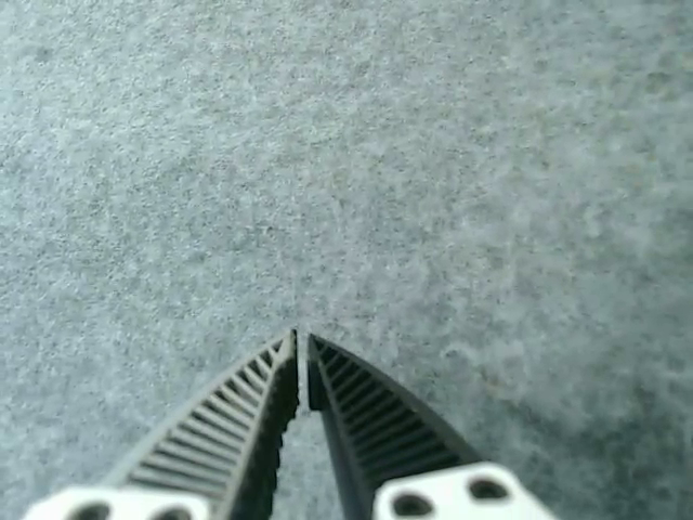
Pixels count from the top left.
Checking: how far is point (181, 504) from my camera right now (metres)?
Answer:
0.071
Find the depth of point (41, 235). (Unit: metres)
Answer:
0.220
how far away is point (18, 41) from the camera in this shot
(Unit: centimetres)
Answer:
27.2
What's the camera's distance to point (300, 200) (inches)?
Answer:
7.7
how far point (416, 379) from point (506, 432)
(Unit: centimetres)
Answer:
3.1
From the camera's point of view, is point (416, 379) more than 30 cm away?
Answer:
No.
